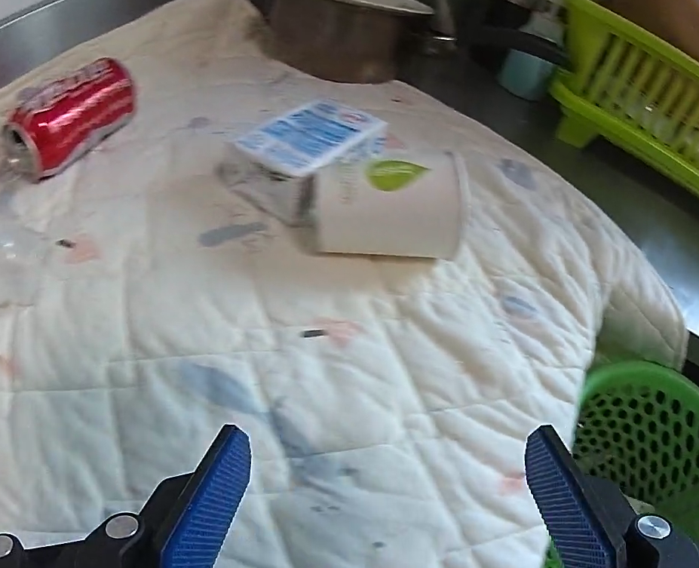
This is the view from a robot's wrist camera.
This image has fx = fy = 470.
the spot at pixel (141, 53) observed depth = 42.4 centimeters
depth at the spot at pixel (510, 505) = 20.7 centimeters
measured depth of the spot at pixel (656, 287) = 34.2 centimeters
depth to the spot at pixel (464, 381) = 25.2 centimeters
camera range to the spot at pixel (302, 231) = 31.0 centimeters
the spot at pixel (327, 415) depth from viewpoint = 22.7 centimeters
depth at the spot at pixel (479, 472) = 21.8 centimeters
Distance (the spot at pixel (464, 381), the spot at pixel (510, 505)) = 7.5 centimeters
